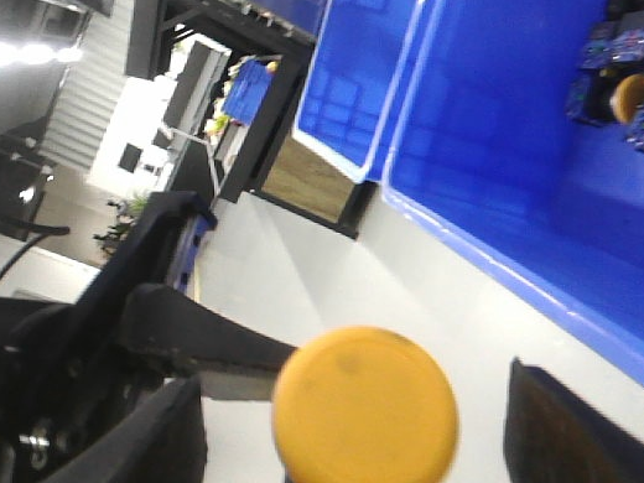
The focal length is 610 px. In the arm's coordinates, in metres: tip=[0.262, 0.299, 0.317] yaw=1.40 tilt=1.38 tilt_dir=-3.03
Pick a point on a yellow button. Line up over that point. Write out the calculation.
Yellow button: pixel (365, 414)
Where the gripper would land: (383, 428)
Offset right in the picture ≈ -0.002 m
Offset up in the picture ≈ 0.003 m
Picture right, in the arm's axes = (cos(yaw), sin(yaw)) = (cos(1.40), sin(1.40)) = (0.170, 0.985)
Picture up, in the arm's axes = (-sin(yaw), cos(yaw)) = (-0.985, 0.170)
Move = offset right · picture right + offset up · picture up = -0.002 · (0.170, 0.985) + 0.003 · (-0.985, 0.170) = (-0.003, -0.001) m
Target = tip + move = (0.262, 0.299) + (-0.003, -0.001) = (0.259, 0.298) m
Distance to move = √((-0.003)² + (-0.001)²) = 0.003 m
Lined up before the move (within 0.02 m)? 0.003 < 0.02, so yes
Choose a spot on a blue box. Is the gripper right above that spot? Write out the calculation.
Blue box: pixel (619, 240)
Where the gripper would land: (383, 428)
Offset right in the picture ≈ -0.051 m (measured in the arm's xy plane; from this camera angle, the point appears right of the landing spot)
Offset up in the picture ≈ 0.295 m
Picture right, in the arm's axes = (cos(yaw), sin(yaw)) = (cos(1.40), sin(1.40)) = (0.170, 0.985)
Picture up, in the arm's axes = (-sin(yaw), cos(yaw)) = (-0.985, 0.170)
Move = offset right · picture right + offset up · picture up = -0.051 · (0.170, 0.985) + 0.295 · (-0.985, 0.170) = (-0.299, 0.000) m
Target = tip + move = (0.262, 0.299) + (-0.299, 0.000) = (-0.037, 0.299) m
Distance to move = √((-0.299)² + 0.000²) = 0.299 m
Lined up (within 0.02 m)? 0.299 ≥ 0.02, so no
